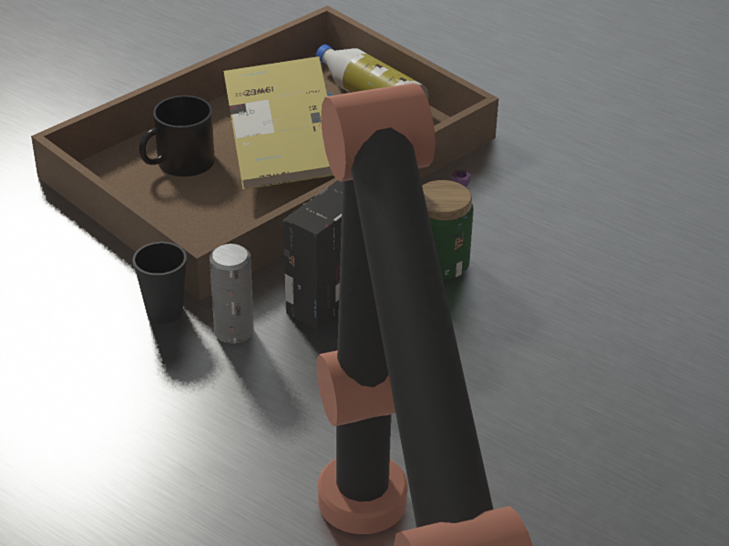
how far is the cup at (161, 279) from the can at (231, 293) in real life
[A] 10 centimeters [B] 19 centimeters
[A]
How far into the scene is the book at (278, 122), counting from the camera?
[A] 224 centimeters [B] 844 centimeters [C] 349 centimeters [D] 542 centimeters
[A]
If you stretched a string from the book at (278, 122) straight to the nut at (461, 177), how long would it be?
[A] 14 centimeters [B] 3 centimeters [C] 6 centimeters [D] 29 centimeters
[D]
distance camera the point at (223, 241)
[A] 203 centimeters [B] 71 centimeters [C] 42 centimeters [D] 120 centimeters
[A]
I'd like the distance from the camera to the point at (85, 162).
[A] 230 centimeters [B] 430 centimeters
[A]
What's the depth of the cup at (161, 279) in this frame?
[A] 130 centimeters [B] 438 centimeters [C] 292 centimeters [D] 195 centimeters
[D]
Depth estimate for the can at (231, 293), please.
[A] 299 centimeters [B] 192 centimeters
[B]
